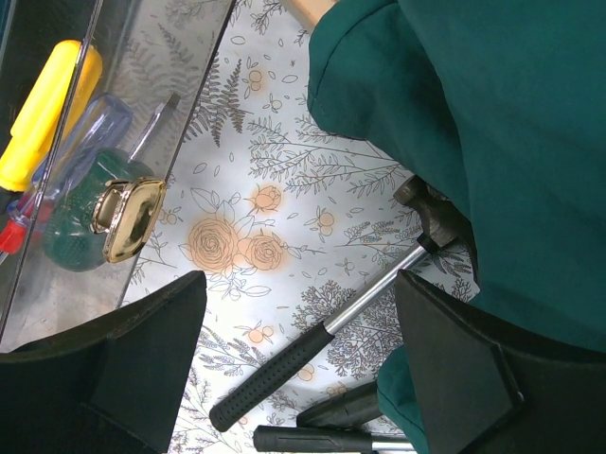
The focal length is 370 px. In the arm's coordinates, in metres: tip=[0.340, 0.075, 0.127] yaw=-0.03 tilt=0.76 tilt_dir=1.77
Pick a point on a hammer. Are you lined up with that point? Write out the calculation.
Hammer: pixel (322, 331)
Going straight down, the gripper lands at: (336, 237)
Gap right in the picture ~ -0.007 m
Gap up in the picture ~ -0.065 m
Picture right, in the arm's axes = (cos(yaw), sin(yaw)) = (cos(-0.03), sin(-0.03)) = (1.000, -0.030)
Picture up, in the arm's axes = (-sin(yaw), cos(yaw)) = (0.030, 1.000)
Move = gap right * picture right + gap up * picture up = -0.007 * (1.000, -0.030) + (-0.065) * (0.030, 1.000) = (-0.009, -0.065) m
New position = tip + move = (0.340, 0.075) + (-0.009, -0.065) = (0.331, 0.010) m
Distance to move = sqrt((-0.009)**2 + (-0.065)**2) = 0.066 m
Lined up (within 0.02 m)? 0.066 >= 0.02, so no
